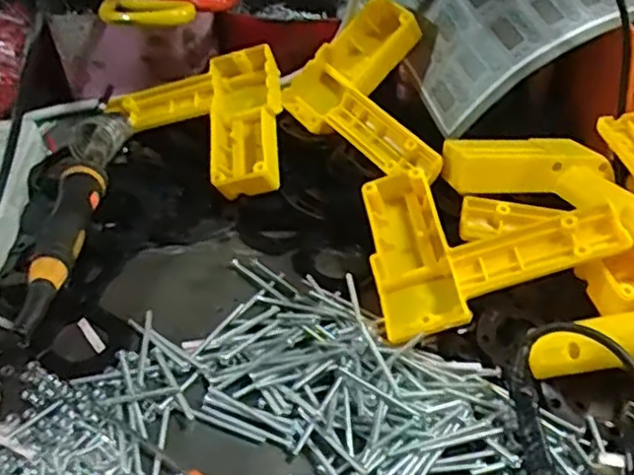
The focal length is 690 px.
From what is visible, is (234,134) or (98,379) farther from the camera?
(234,134)

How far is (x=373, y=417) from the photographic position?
1.219ft

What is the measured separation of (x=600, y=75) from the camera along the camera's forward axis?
0.584m

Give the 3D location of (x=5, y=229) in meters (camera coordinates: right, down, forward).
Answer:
(-0.221, -0.006, 0.494)

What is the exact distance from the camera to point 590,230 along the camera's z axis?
0.399 m

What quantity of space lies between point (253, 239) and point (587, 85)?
0.324 meters

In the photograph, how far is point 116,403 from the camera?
15.31 inches

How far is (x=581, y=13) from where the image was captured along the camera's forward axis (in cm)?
47.9

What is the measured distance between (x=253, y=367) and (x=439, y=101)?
0.821ft

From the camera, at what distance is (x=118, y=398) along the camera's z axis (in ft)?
1.280

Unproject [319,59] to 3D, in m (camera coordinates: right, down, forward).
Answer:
(0.002, -0.144, 0.554)

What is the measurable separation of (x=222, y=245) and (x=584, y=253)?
0.242 meters

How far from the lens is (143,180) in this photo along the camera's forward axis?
20.87 inches

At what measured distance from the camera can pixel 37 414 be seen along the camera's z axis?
385 millimetres

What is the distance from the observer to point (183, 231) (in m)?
0.504

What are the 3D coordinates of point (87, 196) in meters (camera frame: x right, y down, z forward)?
(-0.130, -0.023, 0.392)

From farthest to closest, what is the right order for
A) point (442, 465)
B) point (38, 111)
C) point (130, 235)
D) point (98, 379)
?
1. point (38, 111)
2. point (130, 235)
3. point (98, 379)
4. point (442, 465)

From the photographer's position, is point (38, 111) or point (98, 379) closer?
point (98, 379)

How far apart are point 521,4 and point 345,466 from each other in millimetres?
340

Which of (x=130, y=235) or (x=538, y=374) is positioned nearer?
(x=538, y=374)

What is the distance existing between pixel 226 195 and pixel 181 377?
0.150 metres

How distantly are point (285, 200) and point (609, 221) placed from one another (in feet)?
0.722

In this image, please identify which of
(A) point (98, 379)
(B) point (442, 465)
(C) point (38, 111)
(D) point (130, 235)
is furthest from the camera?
(C) point (38, 111)
